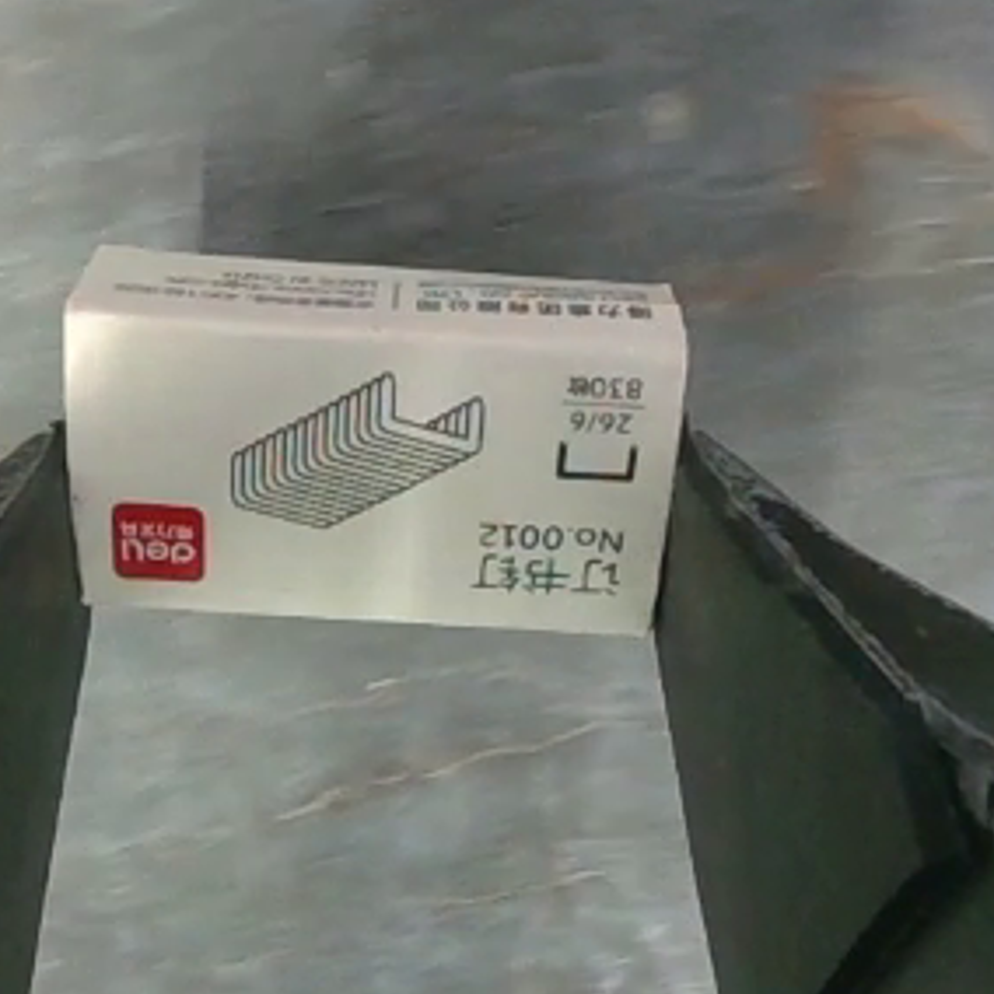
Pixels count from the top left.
In real life, the white box is about five centimetres long.
Edge to edge, the white box spans three centimetres.
